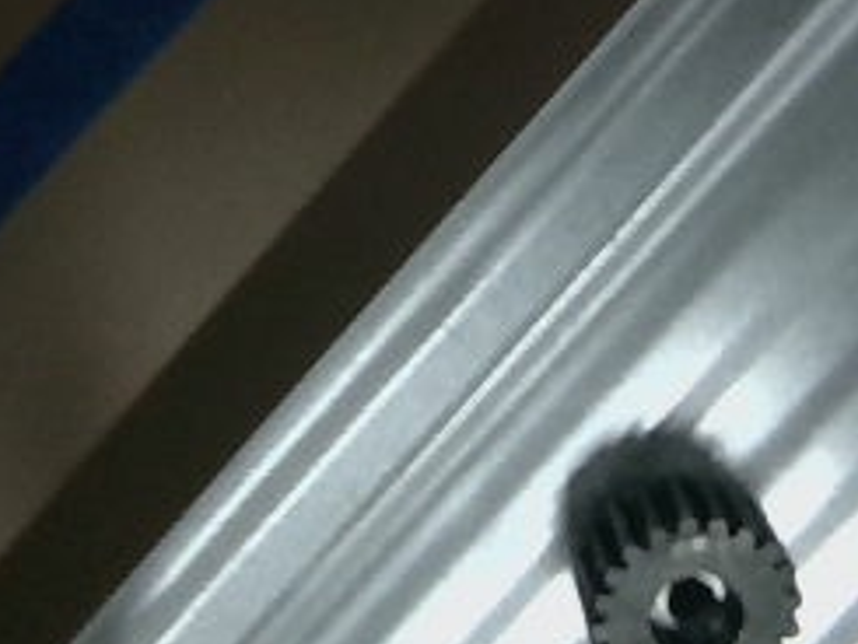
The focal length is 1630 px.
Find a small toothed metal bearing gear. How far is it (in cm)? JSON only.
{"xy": [684, 572], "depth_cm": 15.9}
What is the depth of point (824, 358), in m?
0.17
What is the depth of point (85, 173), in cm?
16.0
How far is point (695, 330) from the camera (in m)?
0.17
